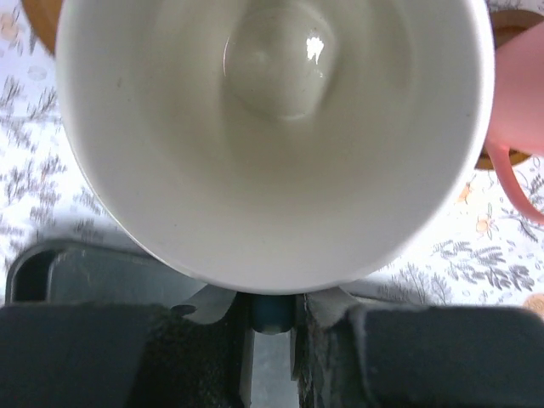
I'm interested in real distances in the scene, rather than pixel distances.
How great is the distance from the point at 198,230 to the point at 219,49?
90 mm

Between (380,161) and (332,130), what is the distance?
36mm

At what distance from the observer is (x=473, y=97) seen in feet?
0.255

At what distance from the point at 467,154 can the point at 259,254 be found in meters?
0.057

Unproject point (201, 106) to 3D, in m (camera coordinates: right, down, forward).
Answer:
(-0.028, -0.039, 0.127)

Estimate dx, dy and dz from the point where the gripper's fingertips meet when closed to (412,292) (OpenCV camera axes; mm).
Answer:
(118, 54, 134)

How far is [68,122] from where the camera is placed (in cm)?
8.2

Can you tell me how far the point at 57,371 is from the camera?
3.0cm

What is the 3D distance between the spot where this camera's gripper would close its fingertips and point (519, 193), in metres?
0.161

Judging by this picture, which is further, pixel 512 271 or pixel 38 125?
pixel 512 271

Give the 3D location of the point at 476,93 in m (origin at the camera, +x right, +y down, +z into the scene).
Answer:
(0.047, -0.027, 0.077)

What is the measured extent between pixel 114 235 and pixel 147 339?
0.240m

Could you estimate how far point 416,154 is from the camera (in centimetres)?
9.2

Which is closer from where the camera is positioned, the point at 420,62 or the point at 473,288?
the point at 420,62

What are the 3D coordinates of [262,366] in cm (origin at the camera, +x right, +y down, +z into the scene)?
(-1.1, 13.8, 28.8)

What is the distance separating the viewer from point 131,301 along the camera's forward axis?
260 mm

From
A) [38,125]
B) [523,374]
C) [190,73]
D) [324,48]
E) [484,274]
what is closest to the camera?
[523,374]

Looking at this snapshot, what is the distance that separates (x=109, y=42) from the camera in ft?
0.298

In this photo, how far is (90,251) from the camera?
8.83 inches

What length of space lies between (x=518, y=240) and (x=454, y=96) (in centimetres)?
26.2

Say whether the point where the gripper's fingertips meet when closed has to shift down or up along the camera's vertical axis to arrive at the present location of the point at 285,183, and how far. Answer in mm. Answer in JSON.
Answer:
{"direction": "up", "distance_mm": 27}

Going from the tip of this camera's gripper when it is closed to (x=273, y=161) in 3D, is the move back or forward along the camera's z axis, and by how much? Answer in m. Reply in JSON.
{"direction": "back", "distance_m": 0.021}

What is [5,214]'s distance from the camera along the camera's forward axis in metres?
0.235

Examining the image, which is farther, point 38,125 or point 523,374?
point 38,125

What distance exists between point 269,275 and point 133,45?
78mm

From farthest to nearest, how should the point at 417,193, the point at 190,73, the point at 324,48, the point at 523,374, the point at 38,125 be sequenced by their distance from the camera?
the point at 38,125
the point at 324,48
the point at 190,73
the point at 417,193
the point at 523,374

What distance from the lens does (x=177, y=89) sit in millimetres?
117
